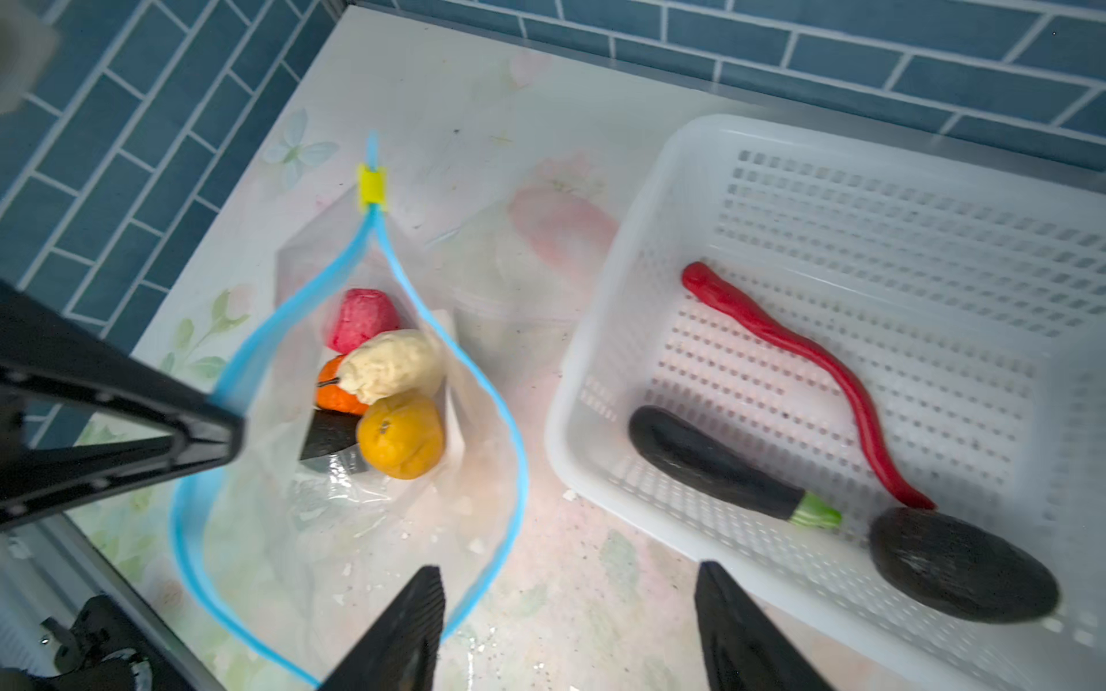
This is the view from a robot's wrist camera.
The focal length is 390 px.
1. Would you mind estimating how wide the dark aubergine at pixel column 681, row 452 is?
The estimated width of the dark aubergine at pixel column 681, row 452 is 3.3 cm.
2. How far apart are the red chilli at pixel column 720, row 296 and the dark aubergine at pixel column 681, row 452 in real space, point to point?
The distance of the red chilli at pixel column 720, row 296 from the dark aubergine at pixel column 681, row 452 is about 13.5 cm.
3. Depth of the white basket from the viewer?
From the lens, the white basket is about 28.2 cm away.
